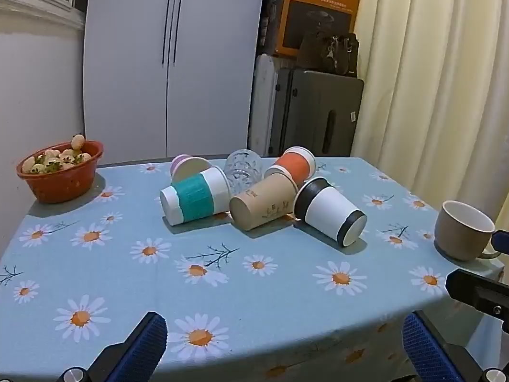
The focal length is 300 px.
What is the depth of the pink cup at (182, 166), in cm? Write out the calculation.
True span ≈ 5.7 cm
Edge pixels: (170, 172), (203, 157)
Span in the image = √((203 − 170)² + (172 − 157)²) = 36 px
Depth = focal length × true span ÷ span in the image = 300 × 5.7 ÷ 36 = 47.5 cm
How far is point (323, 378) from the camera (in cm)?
33.7
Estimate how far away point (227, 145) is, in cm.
175.2
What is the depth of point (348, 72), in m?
1.285
